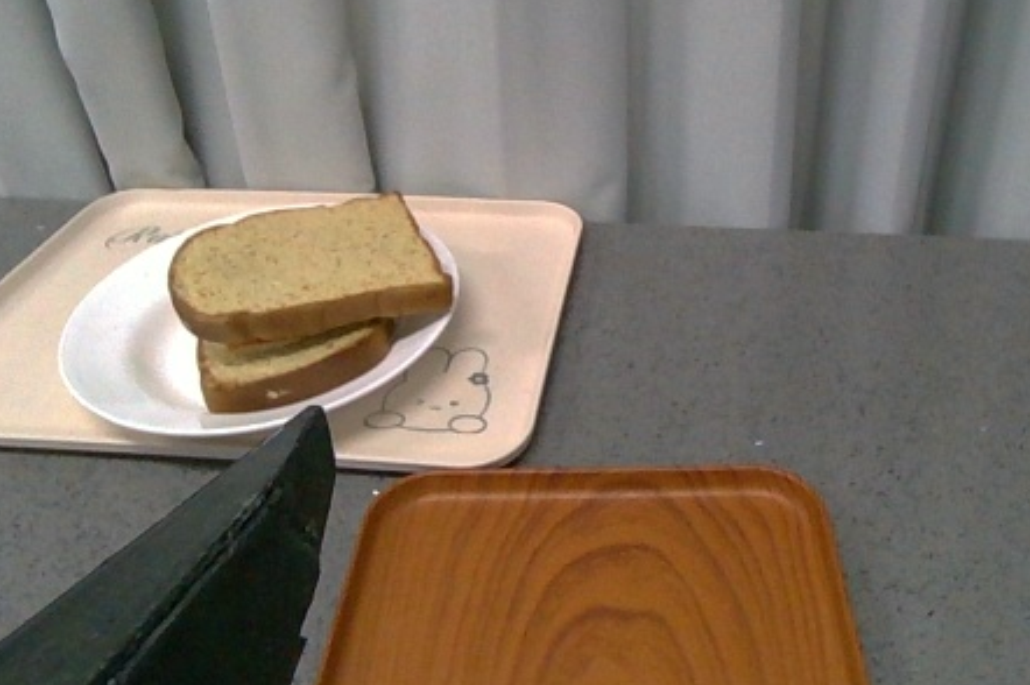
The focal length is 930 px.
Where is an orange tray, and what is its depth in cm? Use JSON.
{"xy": [539, 618], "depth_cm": 39.9}
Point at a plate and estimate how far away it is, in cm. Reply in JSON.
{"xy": [124, 339], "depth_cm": 56.4}
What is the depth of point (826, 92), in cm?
65.9
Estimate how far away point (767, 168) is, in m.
0.664
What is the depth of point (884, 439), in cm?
49.3
